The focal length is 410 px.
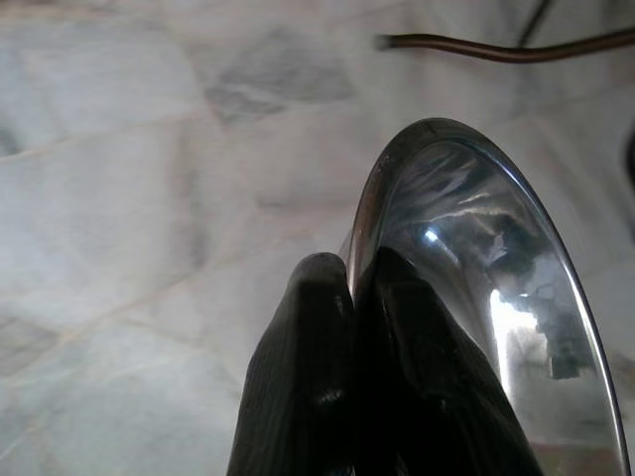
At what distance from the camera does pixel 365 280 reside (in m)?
0.080

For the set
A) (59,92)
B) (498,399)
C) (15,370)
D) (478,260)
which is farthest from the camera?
(59,92)

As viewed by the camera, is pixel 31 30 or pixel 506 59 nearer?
pixel 506 59

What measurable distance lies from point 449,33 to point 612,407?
2.669 feet

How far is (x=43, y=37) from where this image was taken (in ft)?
2.531

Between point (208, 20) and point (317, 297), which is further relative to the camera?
point (208, 20)

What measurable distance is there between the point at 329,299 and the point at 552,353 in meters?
0.182

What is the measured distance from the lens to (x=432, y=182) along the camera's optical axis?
0.495 feet

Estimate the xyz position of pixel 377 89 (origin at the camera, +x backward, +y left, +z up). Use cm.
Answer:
(-79.5, -11.7, 29.8)

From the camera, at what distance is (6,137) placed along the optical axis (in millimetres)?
713

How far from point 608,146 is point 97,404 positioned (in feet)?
3.506

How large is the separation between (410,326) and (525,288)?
162 mm

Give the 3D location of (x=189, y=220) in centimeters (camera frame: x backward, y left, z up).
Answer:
(-66.5, 21.7, 3.0)

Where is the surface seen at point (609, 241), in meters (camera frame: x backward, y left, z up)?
(-0.818, -0.601, -0.006)

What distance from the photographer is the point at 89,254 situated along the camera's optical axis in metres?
0.632

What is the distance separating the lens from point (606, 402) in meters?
0.188

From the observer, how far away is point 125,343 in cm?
62.3

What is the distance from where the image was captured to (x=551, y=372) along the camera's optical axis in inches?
7.84

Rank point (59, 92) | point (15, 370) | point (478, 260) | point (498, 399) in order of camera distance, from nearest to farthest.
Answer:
point (498, 399) < point (478, 260) < point (15, 370) < point (59, 92)

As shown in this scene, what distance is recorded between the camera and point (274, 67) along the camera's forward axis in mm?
776

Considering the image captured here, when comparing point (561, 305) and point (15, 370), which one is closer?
point (561, 305)

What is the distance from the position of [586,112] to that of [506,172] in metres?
0.847

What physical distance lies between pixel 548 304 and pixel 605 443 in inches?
2.55
